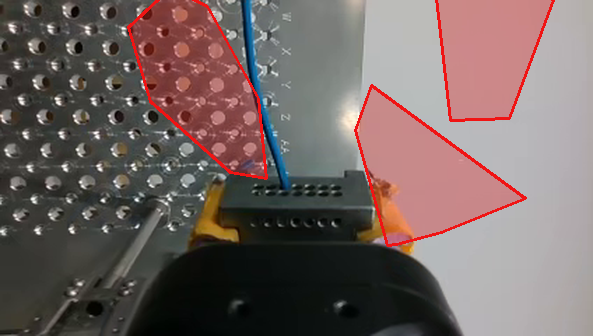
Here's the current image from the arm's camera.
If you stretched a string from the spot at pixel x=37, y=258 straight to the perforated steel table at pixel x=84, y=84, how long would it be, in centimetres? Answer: 11.5 cm
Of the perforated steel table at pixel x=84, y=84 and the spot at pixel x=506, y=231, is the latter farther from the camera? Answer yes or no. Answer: yes
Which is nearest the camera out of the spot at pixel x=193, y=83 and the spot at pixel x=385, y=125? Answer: the spot at pixel x=193, y=83
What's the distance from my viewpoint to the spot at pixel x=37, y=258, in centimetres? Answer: 26.7 cm
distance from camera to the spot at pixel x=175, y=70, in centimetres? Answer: 25.4 cm
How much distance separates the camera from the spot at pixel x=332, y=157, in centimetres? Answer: 28.2 cm
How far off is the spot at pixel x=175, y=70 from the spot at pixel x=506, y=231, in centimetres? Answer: 28.1 cm
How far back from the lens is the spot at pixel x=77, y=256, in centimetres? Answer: 27.0 cm
